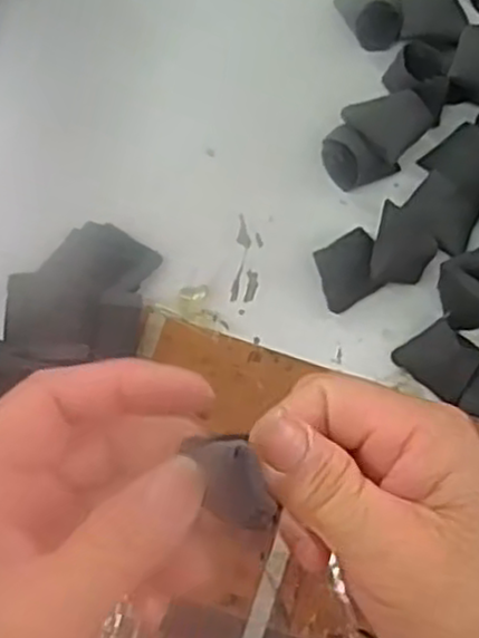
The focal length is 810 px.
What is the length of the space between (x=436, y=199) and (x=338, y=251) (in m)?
0.06

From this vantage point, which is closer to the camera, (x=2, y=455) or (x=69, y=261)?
(x=2, y=455)

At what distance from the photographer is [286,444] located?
0.22 metres

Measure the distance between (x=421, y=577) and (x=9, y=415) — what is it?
0.11 metres

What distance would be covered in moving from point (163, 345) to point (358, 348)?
10.8cm

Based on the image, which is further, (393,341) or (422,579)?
(393,341)

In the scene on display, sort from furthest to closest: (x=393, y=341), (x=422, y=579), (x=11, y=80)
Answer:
(x=11, y=80) > (x=393, y=341) > (x=422, y=579)

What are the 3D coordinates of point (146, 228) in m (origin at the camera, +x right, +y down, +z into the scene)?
(-0.052, -0.051, 0.468)

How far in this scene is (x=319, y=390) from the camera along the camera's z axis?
236 millimetres

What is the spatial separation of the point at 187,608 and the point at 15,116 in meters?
0.30

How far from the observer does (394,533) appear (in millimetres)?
206

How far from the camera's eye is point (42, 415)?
8.22 inches

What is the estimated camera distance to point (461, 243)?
46.0 centimetres

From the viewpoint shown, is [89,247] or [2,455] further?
[89,247]

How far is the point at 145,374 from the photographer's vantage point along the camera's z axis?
0.21 m

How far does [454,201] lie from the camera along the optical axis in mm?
448

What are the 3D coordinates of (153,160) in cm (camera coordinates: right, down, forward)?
(-4.9, -9.2, 48.0)

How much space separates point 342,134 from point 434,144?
0.191 ft

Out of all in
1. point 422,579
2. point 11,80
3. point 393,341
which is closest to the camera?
point 422,579

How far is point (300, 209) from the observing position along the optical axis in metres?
0.47

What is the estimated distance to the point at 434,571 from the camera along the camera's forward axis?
204 millimetres

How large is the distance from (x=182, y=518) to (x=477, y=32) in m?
0.36

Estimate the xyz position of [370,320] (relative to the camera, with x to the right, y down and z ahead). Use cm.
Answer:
(7.3, 0.1, 45.5)
